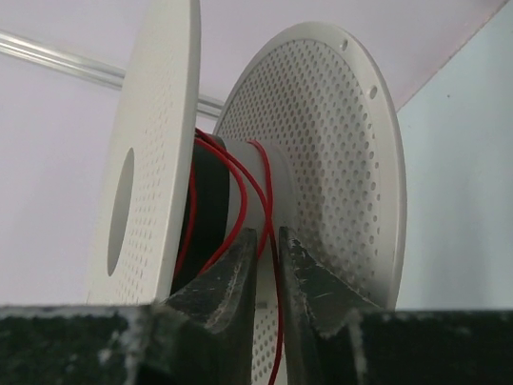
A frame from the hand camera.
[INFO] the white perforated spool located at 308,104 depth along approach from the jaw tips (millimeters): 50
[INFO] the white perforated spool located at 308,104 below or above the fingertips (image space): above
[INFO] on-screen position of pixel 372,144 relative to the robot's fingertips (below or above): above
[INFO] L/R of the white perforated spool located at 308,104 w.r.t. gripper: right
